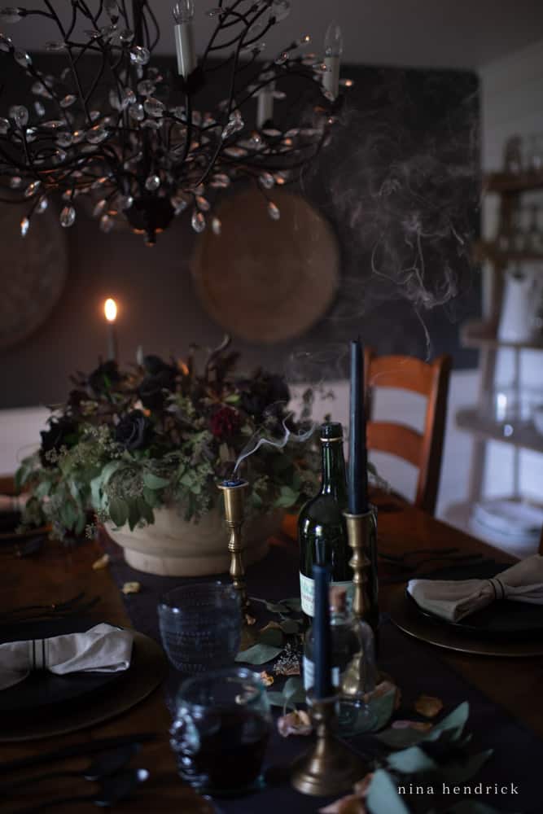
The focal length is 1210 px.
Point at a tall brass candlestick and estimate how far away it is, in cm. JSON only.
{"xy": [235, 534], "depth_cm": 169.8}
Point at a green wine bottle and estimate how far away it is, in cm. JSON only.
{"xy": [326, 522], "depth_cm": 163.3}
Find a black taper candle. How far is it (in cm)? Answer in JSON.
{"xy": [356, 435], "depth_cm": 144.9}
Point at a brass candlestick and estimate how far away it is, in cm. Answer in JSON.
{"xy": [362, 597], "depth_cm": 147.9}
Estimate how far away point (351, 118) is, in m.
2.245
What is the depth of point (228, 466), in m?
1.888
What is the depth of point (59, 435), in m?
2.052
